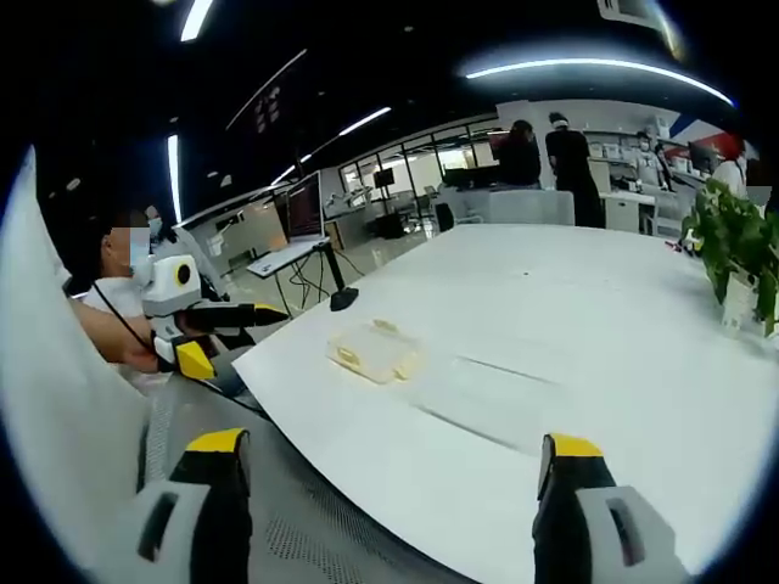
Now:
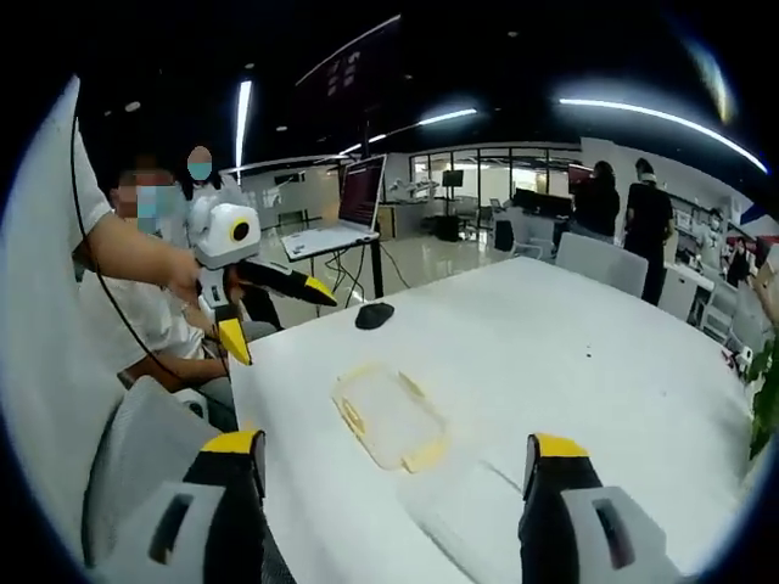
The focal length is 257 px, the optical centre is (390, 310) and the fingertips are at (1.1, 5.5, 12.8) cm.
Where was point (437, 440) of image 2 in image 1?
[417, 354]
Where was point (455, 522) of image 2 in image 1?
[450, 400]
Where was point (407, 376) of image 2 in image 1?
[380, 319]
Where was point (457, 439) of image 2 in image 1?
[432, 349]
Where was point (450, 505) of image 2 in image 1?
[441, 390]
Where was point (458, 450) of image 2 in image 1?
[435, 355]
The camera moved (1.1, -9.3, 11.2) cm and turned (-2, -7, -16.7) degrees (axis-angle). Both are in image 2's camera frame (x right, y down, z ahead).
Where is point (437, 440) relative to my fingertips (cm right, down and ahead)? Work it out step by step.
Match in image 1: (417, 354)
Lens distortion: too large to triangulate
Depth by eye ≈ 29.5 cm
Right of the camera ≈ 6.0 cm
Down from the camera ≈ 16.7 cm
From the fingertips = (right, down, depth) − fingertips = (6.0, 16.7, 29.5) − (1.1, 5.5, 12.8) = (4.9, 11.2, 16.7) cm
If I closed now, would that point be between the fingertips? no
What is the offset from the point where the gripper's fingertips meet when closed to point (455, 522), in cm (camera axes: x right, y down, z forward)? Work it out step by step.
Match in image 1: (450, 400)
Lens distortion: too large to triangulate
Depth by eye ≈ 19.2 cm
Right of the camera ≈ 6.8 cm
Down from the camera ≈ 21.9 cm
From the fingertips = (right, down, depth) − fingertips = (6.8, 21.9, 19.2) − (1.1, 5.5, 12.8) = (5.7, 16.4, 6.4) cm
If I closed now, would that point be between the fingertips? no
